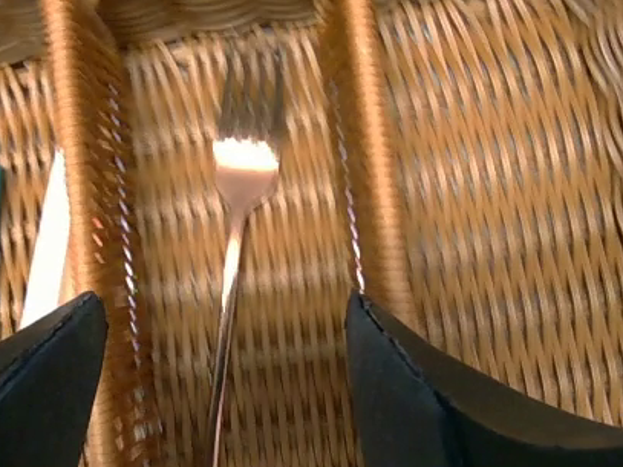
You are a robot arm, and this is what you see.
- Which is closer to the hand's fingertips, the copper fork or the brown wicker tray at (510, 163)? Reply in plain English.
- closer: the copper fork
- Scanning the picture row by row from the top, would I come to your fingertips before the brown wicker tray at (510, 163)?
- no
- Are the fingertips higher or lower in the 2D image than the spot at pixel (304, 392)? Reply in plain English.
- In the 2D image, the fingertips appear higher than the spot at pixel (304, 392).
